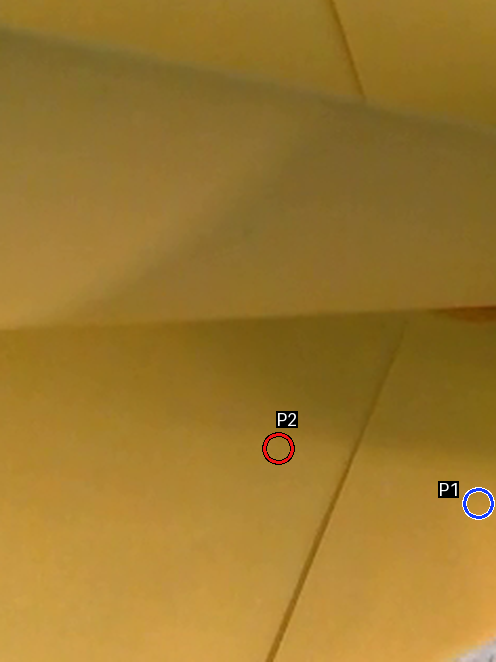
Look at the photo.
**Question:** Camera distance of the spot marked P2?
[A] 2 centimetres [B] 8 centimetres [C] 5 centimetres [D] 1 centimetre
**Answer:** B

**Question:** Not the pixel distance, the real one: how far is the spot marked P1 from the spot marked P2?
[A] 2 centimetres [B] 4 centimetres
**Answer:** A

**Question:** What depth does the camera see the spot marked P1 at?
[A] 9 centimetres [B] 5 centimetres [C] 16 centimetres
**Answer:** A

